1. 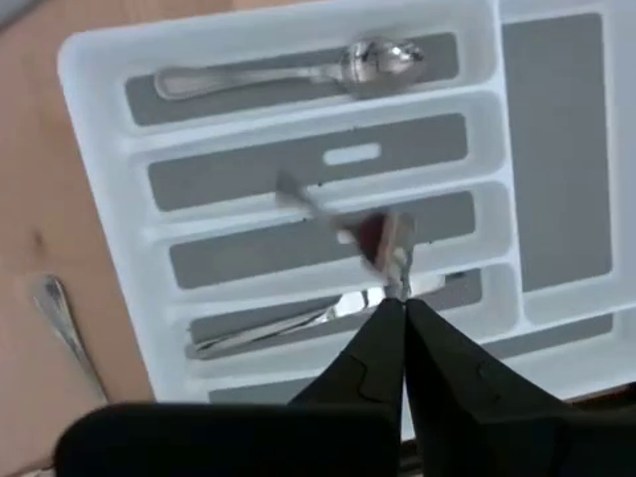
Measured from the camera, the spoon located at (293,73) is 0.296 meters away.
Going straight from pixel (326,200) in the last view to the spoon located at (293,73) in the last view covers 0.091 meters.
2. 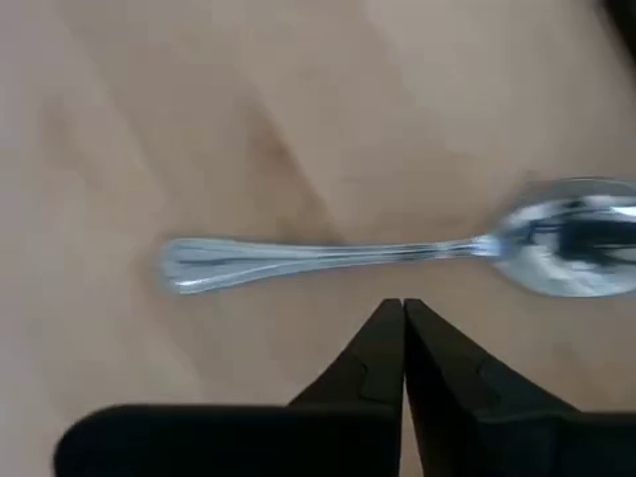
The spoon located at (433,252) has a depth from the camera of 0.148 meters.
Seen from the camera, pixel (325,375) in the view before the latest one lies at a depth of 0.067 meters.
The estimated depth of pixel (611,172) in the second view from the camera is 0.131 meters.
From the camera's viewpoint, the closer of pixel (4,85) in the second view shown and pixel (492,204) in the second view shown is pixel (492,204) in the second view shown.
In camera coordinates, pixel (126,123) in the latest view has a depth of 0.167 meters.
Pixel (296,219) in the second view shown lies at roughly 0.158 meters from the camera.
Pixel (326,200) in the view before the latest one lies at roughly 0.321 meters from the camera.
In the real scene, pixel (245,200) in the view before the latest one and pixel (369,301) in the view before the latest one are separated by 0.121 meters, point to point.
